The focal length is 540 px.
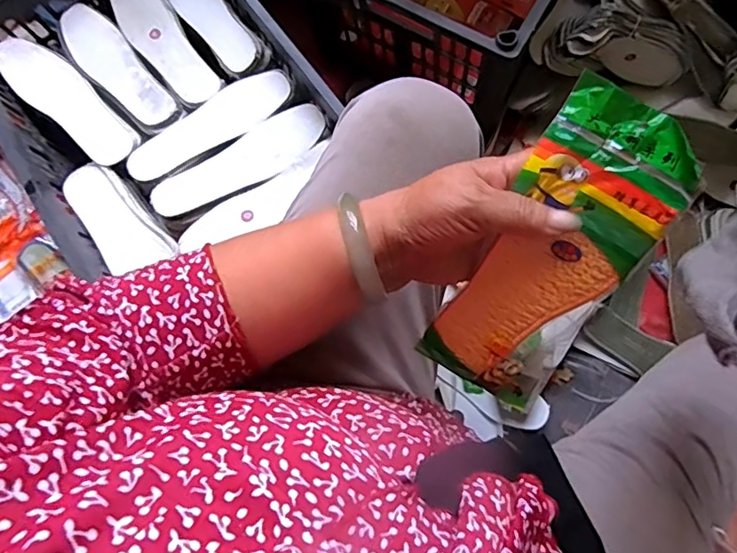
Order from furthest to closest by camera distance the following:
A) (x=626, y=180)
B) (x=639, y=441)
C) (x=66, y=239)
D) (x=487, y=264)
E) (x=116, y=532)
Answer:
(x=66, y=239) > (x=639, y=441) > (x=487, y=264) > (x=626, y=180) > (x=116, y=532)

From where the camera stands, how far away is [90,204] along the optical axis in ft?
2.218

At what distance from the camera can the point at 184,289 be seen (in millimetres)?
326

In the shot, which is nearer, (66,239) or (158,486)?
(158,486)

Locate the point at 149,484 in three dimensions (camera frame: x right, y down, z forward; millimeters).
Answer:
(-82, 78, 218)

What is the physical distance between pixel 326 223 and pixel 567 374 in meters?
0.602

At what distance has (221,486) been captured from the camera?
0.721 feet

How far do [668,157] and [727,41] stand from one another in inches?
27.90

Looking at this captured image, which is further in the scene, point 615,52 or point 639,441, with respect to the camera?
point 615,52

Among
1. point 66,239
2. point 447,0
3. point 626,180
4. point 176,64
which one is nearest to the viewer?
point 626,180

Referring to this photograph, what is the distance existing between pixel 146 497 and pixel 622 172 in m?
0.268

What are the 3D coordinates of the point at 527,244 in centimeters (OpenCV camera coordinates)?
(9.6, -1.9, 31.4)

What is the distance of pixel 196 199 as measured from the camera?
0.671 m

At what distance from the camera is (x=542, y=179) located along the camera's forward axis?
294mm

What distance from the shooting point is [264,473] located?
0.764 feet

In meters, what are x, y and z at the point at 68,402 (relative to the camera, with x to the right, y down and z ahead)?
(-0.135, 0.056, 0.260)

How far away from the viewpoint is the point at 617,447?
0.506 metres

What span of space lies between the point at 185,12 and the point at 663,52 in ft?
2.306

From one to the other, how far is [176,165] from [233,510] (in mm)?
556

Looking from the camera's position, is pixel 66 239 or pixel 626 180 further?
pixel 66 239

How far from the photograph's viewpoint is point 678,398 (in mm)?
527

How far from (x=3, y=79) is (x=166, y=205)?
313 millimetres

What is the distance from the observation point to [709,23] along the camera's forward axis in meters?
0.752
